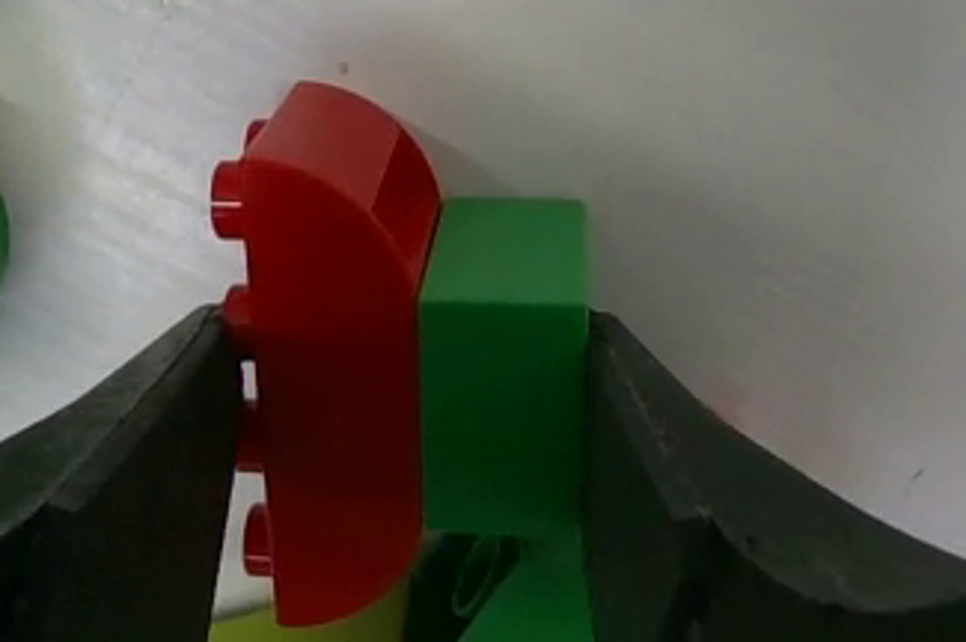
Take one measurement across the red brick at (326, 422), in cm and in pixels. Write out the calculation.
True size ~ 6.9 cm
Opposite edges: (326, 84), (326, 622)
Apparent size = 622 - 84 = 538 px
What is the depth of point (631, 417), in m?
0.105
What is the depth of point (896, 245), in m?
0.157
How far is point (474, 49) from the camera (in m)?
0.150
